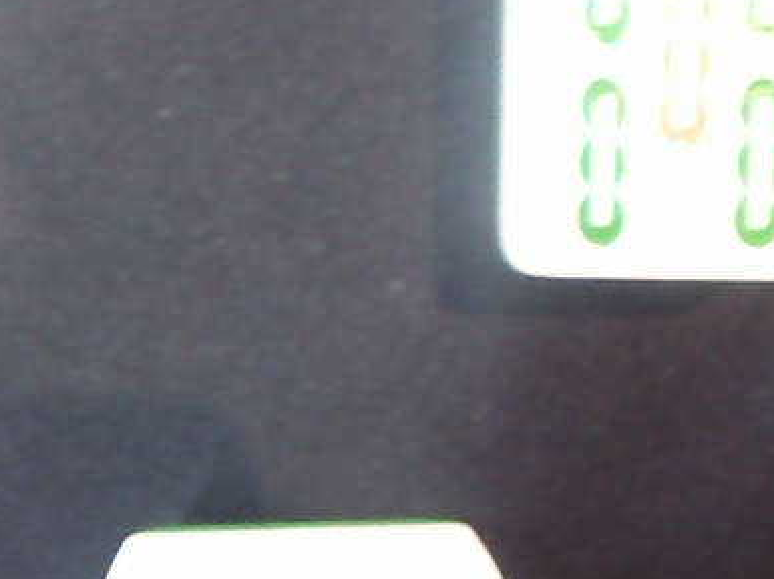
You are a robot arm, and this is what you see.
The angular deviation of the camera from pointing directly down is 7°.
